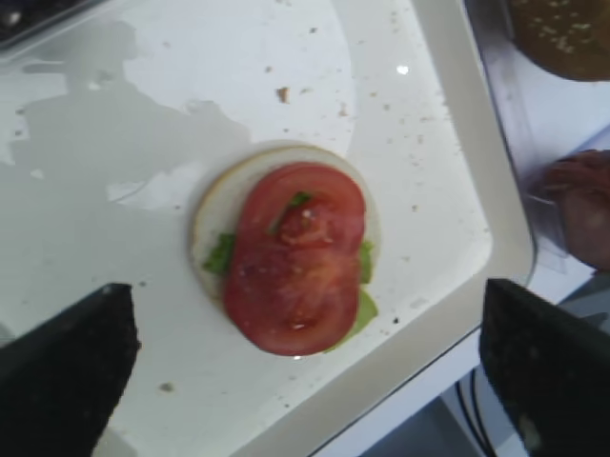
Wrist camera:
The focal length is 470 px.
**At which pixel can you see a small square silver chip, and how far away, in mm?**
I can't spot any small square silver chip.

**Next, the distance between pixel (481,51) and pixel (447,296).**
145 mm.

